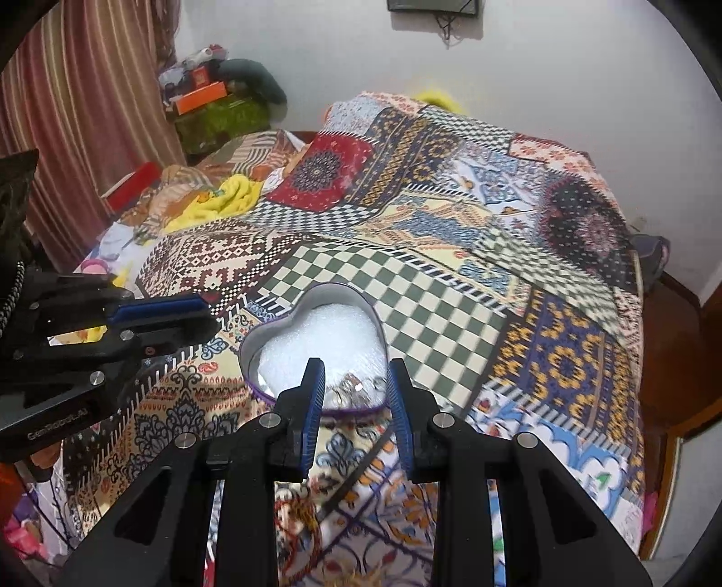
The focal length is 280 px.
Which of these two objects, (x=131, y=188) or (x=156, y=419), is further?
(x=131, y=188)

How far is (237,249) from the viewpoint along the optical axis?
0.933ft

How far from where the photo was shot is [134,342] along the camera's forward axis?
0.092 meters

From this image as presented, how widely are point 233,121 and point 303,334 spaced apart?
1.584 metres

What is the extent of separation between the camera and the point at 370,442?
0.167 metres

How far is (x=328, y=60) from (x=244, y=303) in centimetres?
148.8

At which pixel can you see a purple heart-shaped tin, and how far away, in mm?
[323, 346], 191 mm

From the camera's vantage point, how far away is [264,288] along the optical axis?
255mm

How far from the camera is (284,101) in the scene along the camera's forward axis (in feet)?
4.501

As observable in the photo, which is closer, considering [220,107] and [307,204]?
[307,204]

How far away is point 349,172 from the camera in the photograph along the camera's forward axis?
1.679 feet

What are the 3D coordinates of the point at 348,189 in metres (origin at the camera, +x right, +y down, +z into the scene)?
(-0.023, -0.196, 0.503)

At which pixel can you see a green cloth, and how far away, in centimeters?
[216,113], 112.0 centimeters

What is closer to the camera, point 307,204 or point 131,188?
point 307,204

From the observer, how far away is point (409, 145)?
1.669 ft

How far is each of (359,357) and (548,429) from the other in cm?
16.0

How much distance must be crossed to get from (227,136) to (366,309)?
1298mm

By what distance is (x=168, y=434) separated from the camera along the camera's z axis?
0.530 feet

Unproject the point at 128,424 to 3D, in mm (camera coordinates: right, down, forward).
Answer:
(-199, 112, 158)
